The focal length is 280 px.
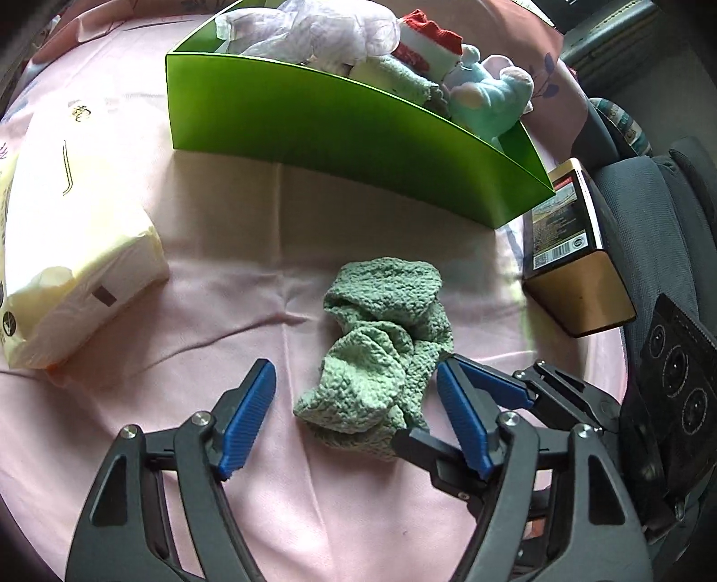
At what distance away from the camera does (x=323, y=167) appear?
16.1 centimetres

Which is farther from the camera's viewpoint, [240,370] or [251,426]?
[240,370]

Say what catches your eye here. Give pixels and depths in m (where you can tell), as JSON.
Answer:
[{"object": "pink tablecloth", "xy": [224, 314], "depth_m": 0.118}, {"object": "light-blue plush", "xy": [489, 99], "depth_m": 0.166}, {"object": "grey sofa", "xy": [650, 202]}, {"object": "green box", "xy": [314, 117], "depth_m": 0.120}, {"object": "crumpled green knitted cloth", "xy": [381, 340], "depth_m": 0.117}, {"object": "cream tissue pack", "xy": [76, 251]}]

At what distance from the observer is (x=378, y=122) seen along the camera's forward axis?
125 millimetres

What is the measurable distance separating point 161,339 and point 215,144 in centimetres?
11.4

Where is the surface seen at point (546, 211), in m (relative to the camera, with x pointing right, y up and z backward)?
(0.189, 0.082, -0.223)

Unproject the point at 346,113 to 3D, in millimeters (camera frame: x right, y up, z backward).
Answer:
(-7, 92, -119)

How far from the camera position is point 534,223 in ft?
0.769

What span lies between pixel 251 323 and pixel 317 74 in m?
0.121

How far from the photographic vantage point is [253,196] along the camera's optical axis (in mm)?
141

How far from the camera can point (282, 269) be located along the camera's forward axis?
13.6 cm

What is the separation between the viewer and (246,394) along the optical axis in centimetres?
8.9

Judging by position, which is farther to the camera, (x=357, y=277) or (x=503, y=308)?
(x=503, y=308)

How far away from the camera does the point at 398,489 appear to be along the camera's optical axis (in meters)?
0.123

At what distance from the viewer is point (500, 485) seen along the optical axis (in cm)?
4.9

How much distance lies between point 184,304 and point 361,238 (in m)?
0.105

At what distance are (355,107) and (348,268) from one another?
8.4cm

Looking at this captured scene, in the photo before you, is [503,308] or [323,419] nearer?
[323,419]
